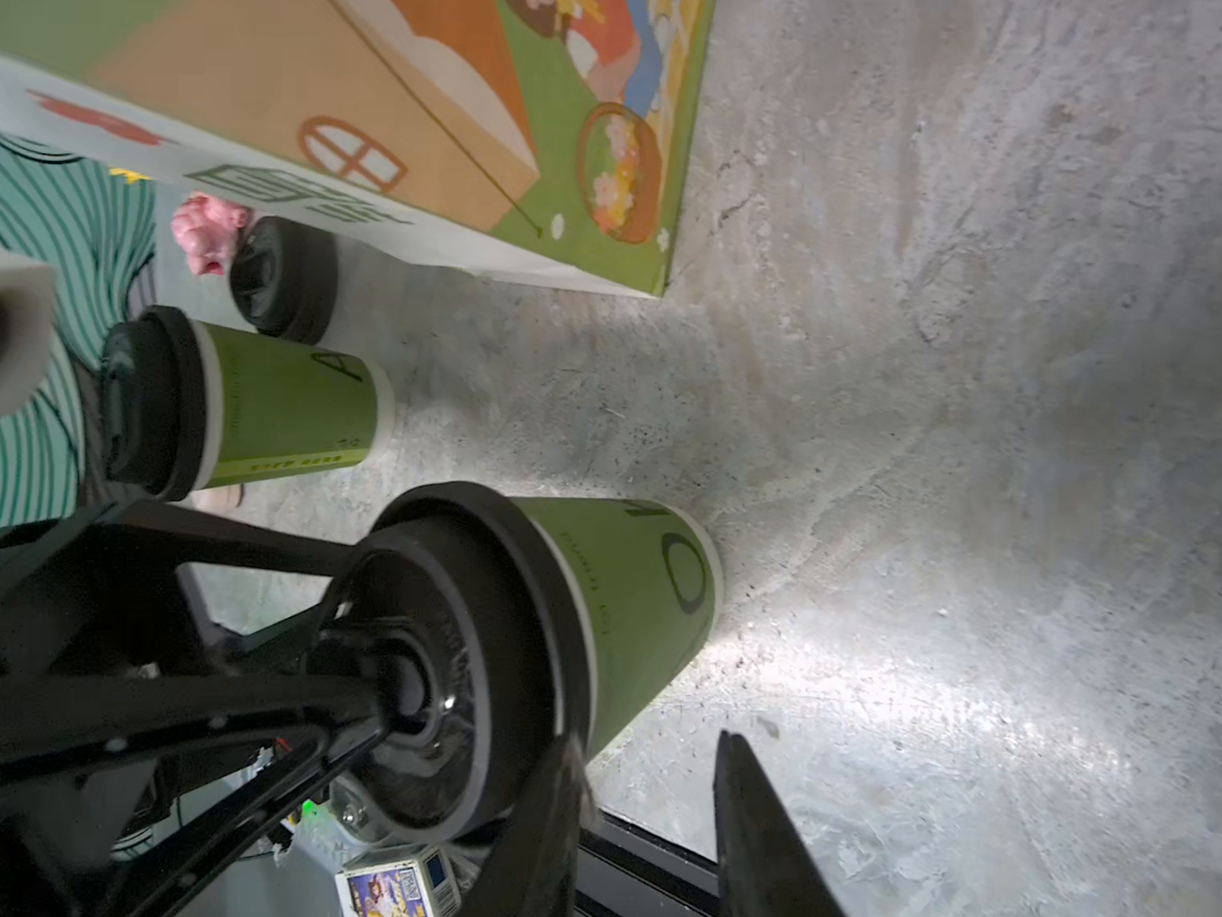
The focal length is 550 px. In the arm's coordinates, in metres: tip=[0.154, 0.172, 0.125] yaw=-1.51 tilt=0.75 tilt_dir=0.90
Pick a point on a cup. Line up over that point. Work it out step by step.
Cup: pixel (626, 596)
Going straight down, the gripper lands at: (638, 764)
Error right in the image ≈ -0.036 m
Error up in the image ≈ 0.013 m
Image right, in the arm's axes = (cos(yaw), sin(yaw)) = (cos(-1.51), sin(-1.51)) = (0.061, -0.998)
Image up, in the arm's axes = (-sin(yaw), cos(yaw)) = (0.998, 0.061)
Move = error right * image right + error up * image up = -0.036 * (0.061, -0.998) + 0.013 * (0.998, 0.061) = (0.011, 0.037) m
New position = tip + move = (0.154, 0.172) + (0.011, 0.037) = (0.165, 0.209) m
Distance to move = sqrt(0.011^2 + 0.037^2) = 0.039 m
Lined up before the move (within 0.02 m)? 0.039 >= 0.02, so no
